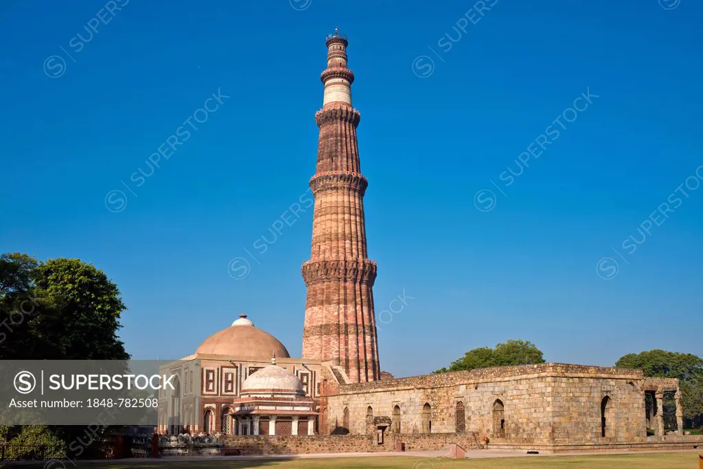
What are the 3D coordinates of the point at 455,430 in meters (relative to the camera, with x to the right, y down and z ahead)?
(6.05, 11.37, 41.94)

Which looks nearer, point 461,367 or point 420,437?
point 420,437

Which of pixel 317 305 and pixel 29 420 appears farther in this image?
pixel 317 305

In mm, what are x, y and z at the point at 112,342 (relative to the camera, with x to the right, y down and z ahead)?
(-12145, 5471, 36625)

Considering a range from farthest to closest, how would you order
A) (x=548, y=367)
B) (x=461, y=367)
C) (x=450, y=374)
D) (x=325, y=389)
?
1. (x=461, y=367)
2. (x=325, y=389)
3. (x=450, y=374)
4. (x=548, y=367)

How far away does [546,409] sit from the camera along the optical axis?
115 ft

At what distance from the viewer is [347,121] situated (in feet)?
214

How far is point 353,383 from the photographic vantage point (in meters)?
54.0

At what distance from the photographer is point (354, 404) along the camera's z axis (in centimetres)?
5272

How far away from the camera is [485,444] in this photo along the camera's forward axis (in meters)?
37.6

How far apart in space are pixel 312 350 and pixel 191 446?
26667 millimetres

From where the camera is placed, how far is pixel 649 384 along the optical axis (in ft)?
129

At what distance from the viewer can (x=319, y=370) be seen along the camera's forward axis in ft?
187

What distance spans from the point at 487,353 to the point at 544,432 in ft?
143

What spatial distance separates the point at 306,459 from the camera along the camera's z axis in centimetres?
2984

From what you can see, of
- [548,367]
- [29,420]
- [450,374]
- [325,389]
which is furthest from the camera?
[325,389]

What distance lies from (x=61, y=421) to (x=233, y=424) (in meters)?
13.8

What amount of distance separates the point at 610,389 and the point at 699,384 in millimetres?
49594

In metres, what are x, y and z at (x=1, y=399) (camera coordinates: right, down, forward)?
(-14.28, 6.74, 29.39)

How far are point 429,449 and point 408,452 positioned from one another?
2.10 meters

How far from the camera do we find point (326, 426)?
55.8 meters

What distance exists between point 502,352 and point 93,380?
52.5m
